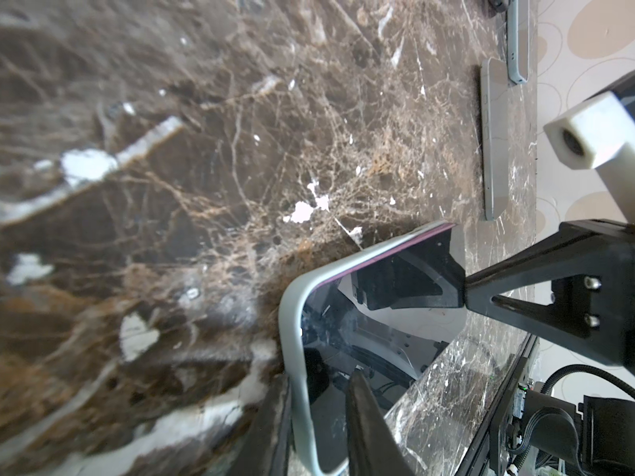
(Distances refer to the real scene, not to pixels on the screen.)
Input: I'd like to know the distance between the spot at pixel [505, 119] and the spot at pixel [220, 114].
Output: Somewhere around 33.0 cm.
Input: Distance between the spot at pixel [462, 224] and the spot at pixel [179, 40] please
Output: They're about 23.1 cm apart.
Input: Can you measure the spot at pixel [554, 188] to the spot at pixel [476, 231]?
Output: Looks like 45.3 cm.
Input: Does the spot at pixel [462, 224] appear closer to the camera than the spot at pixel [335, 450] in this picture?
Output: no
